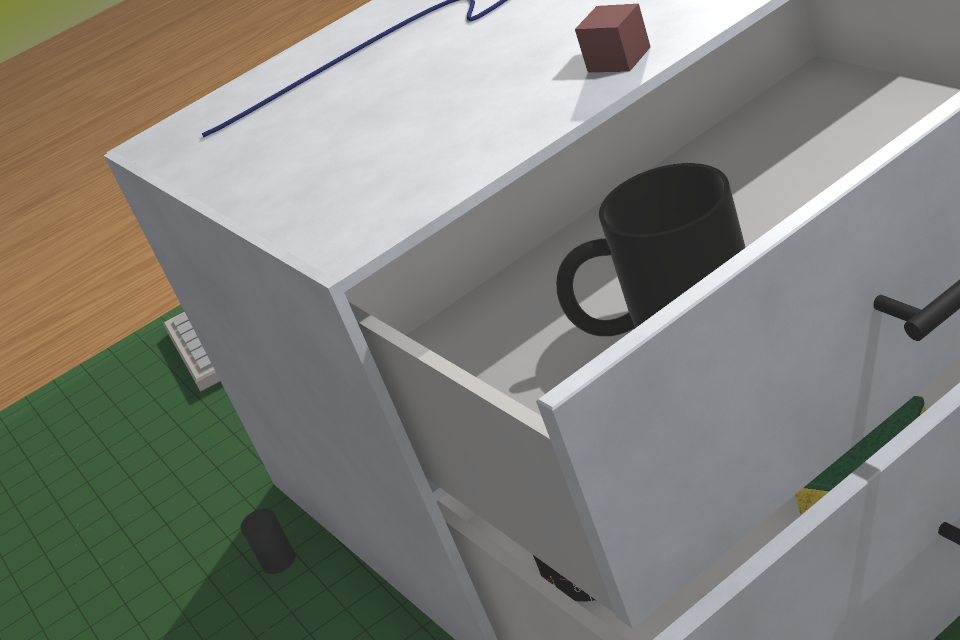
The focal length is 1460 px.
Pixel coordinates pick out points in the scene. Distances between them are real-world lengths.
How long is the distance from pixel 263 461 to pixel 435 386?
0.432 metres

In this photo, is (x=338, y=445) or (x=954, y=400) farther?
(x=338, y=445)

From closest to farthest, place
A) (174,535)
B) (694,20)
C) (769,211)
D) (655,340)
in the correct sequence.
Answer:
(655,340) → (694,20) → (769,211) → (174,535)

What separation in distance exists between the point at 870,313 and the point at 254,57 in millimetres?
3806

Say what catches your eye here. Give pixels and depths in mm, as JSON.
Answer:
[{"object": "cylinder", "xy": [268, 541], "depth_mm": 1050}, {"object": "block", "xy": [613, 38], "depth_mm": 837}]

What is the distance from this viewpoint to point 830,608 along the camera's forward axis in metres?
0.759

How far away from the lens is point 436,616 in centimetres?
96.1

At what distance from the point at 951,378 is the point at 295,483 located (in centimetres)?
47.4

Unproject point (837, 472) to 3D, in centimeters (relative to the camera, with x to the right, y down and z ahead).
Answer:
(22.1, 9.4, 90.6)

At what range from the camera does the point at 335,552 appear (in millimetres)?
1065

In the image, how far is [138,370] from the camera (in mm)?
1369

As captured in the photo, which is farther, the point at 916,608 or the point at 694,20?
the point at 694,20

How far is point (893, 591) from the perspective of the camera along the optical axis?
2.584ft

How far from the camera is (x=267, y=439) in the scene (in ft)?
3.543

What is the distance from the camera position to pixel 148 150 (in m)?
0.977

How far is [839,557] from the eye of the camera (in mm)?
750

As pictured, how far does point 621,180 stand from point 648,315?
226mm

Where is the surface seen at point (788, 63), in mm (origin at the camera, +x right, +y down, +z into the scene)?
(231, -192, 1095)
